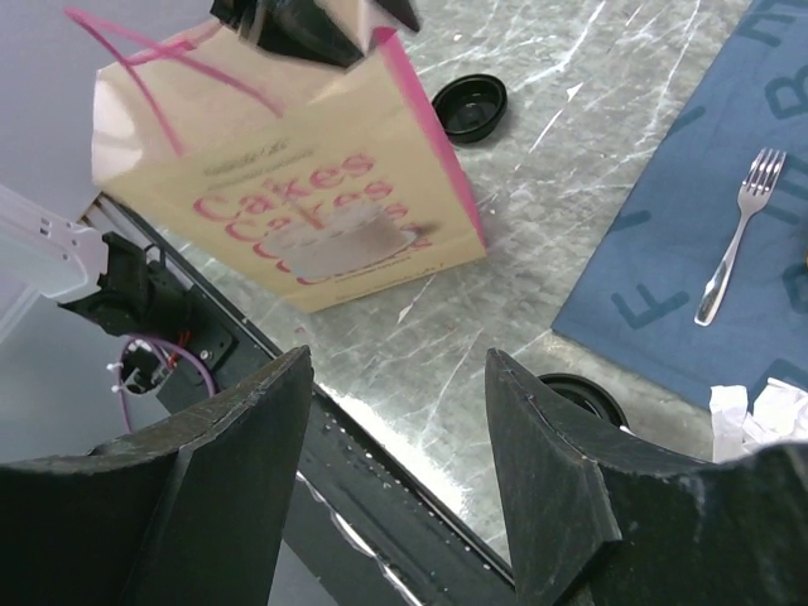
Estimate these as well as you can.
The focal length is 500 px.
left/right distance from the fingertips to the fork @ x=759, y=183 Right 305 millimeters.
Say the depth of the paper bag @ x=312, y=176. 330 millimeters.
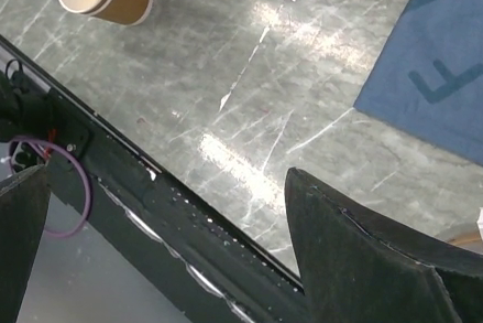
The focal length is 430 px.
left/right distance from the fingertips to the cup @ x=121, y=0 Left 69 millimeters.
Say the depth of the cup @ x=121, y=0. 527 millimeters.
